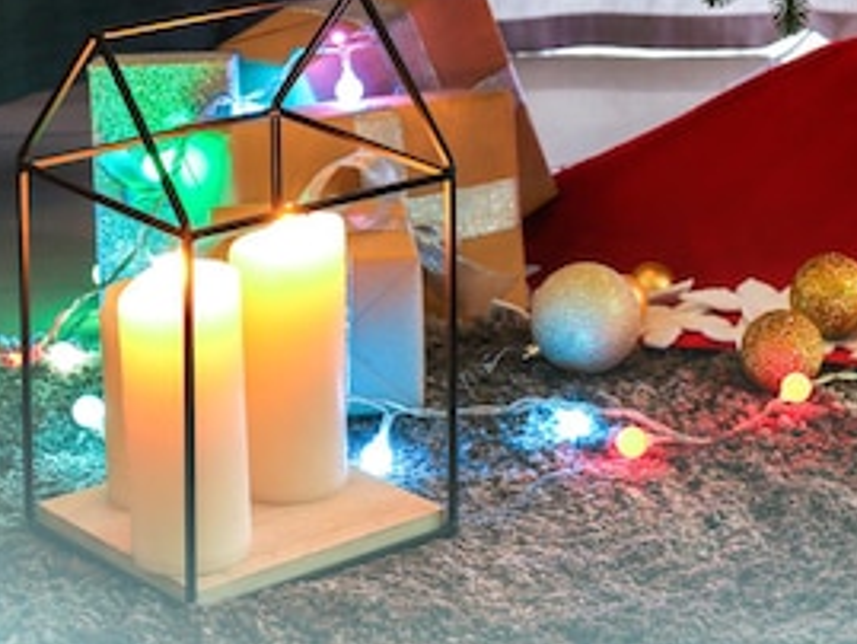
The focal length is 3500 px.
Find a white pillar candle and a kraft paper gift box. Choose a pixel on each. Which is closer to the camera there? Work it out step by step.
White pillar candle: at (170, 419), depth: about 167.4 cm
Kraft paper gift box: at (409, 224), depth: about 200.1 cm
Comparison: 167.4 < 200.1
Closer to the camera: white pillar candle
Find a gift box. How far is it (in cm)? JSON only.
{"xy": [428, 52], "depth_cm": 222.1}
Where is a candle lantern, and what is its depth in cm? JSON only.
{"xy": [227, 298], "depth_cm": 168.8}
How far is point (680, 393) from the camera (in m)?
1.966
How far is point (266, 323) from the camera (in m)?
1.729
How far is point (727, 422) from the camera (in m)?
1.926
